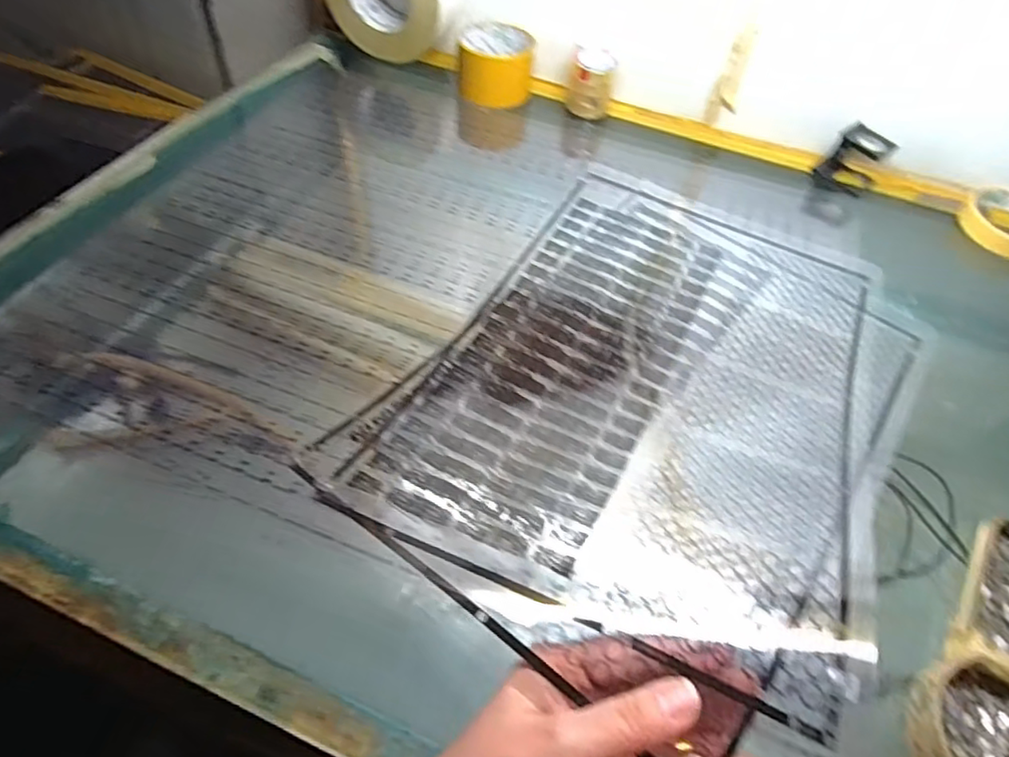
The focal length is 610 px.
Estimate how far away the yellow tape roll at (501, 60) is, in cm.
66.4
